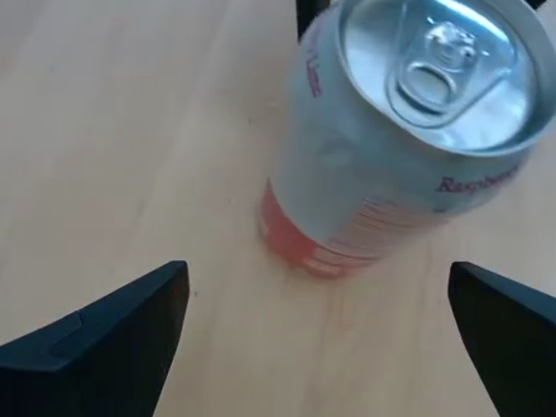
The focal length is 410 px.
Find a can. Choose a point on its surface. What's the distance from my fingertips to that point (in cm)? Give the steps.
Where the fingertips would meet: at (317, 278), depth ~ 11.0 cm
Can: at (425, 82), depth ~ 9.8 cm
Forward = object depth - fingertip depth = 9.8 - 11.0 = -1.2 cm
Right of the fingertips ~ 2.5 cm
Down from the fingertips ~ -4.9 cm
Total distance = sqrt(forward**2 + right**2 + down**2) = sqrt((-1.2)**2 + 2.5**2 + (-4.9)**2) = 5.6 cm
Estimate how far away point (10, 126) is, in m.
0.198
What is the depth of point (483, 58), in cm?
10.3
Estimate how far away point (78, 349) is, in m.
0.062
